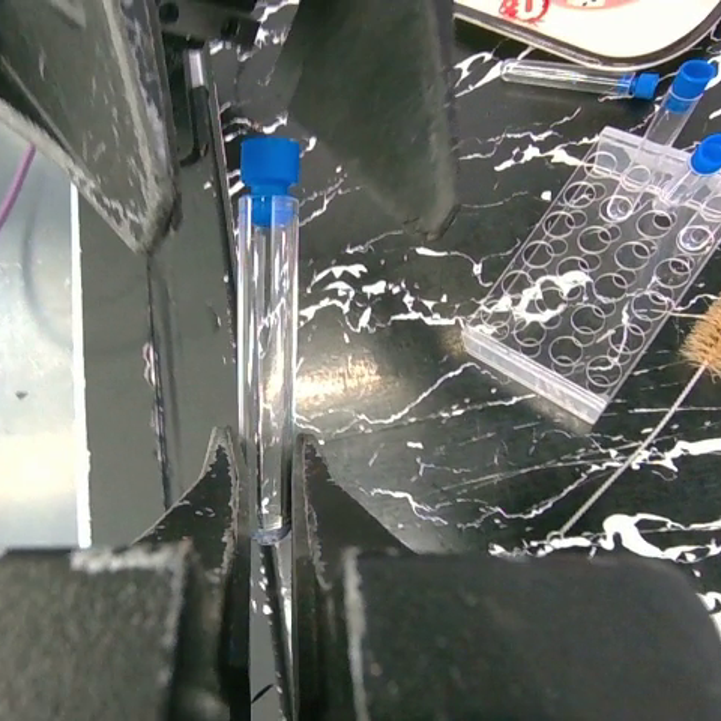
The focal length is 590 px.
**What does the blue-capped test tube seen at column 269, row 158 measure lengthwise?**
8.4 centimeters.

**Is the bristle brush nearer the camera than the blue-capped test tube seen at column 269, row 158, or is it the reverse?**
The blue-capped test tube.

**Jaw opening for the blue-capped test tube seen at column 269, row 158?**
1.2 centimeters.

